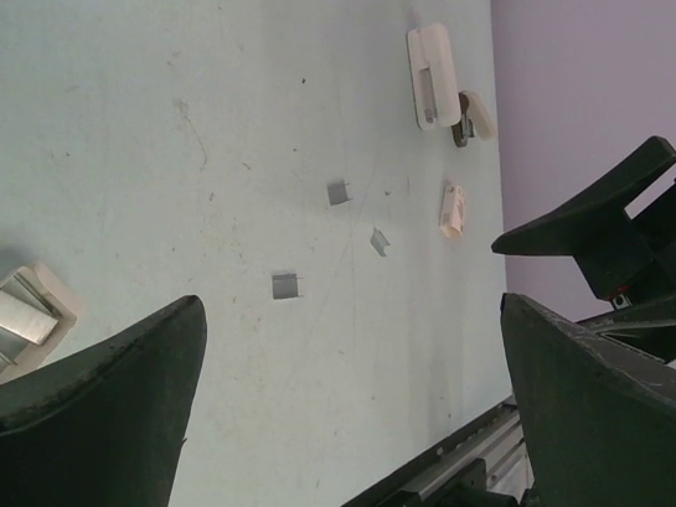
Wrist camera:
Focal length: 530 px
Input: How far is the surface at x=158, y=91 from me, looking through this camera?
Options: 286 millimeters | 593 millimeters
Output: 286 millimeters
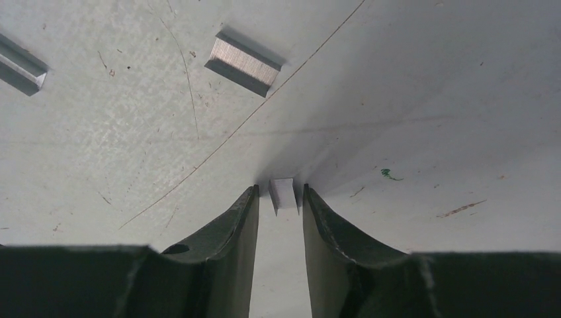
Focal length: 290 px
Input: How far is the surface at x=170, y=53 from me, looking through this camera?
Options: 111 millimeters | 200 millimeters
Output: 111 millimeters
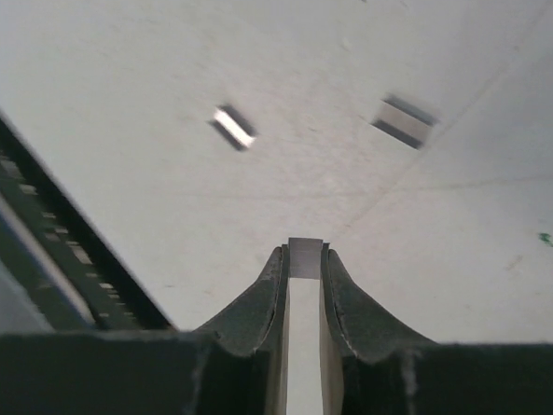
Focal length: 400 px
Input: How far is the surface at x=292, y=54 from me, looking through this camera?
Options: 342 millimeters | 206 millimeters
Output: 206 millimeters
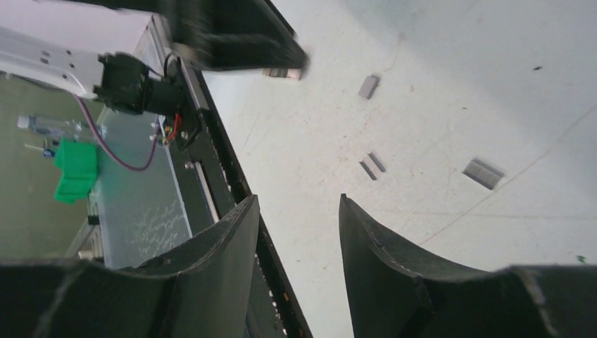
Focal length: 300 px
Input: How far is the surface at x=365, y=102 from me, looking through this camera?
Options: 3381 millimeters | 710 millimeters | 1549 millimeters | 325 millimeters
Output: 325 millimeters
